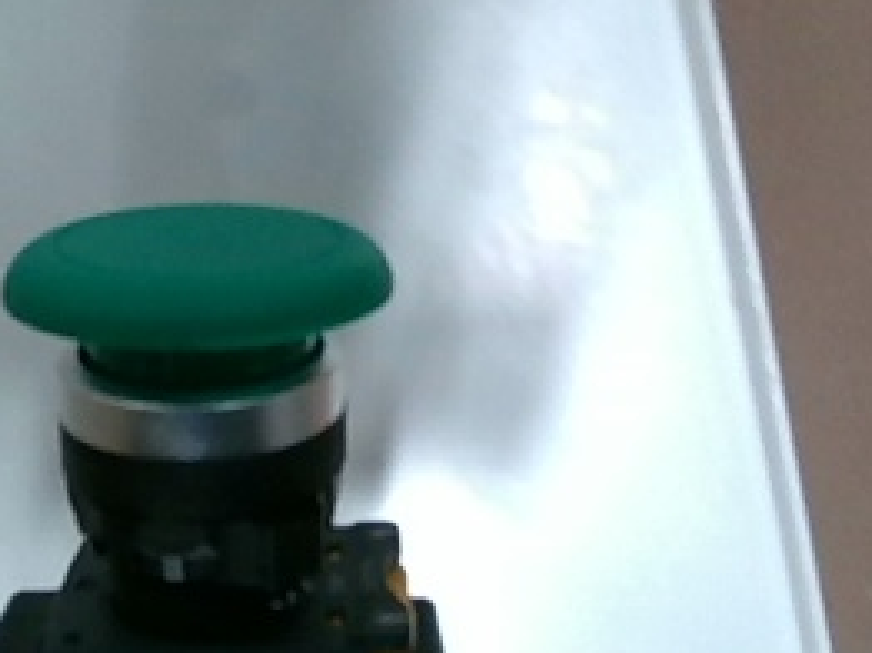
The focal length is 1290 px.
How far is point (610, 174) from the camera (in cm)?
19.4
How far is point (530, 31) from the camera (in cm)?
19.2
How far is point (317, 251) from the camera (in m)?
0.140
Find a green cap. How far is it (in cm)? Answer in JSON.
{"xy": [161, 281], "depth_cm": 13.3}
